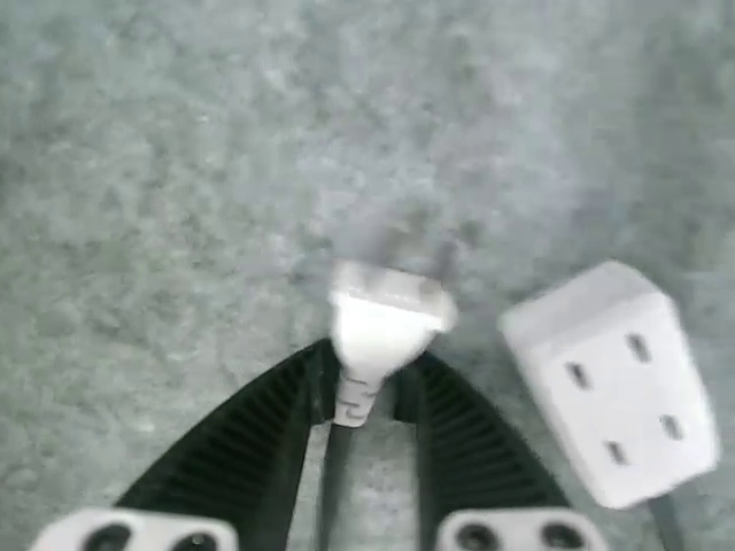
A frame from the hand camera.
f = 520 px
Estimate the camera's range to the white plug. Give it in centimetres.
10.3 cm.

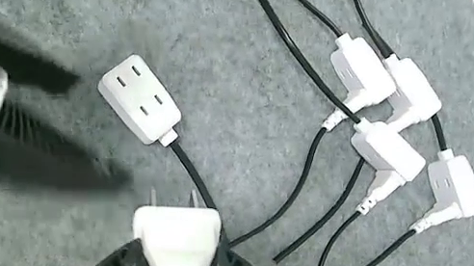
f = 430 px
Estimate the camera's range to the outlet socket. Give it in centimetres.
26.6 cm.

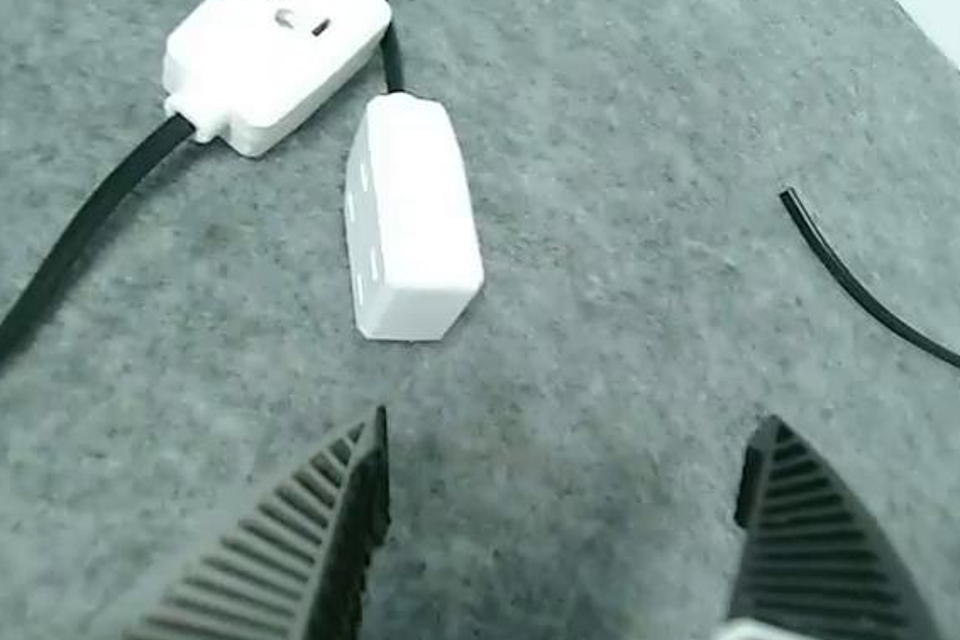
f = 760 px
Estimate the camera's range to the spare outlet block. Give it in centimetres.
15.6 cm.

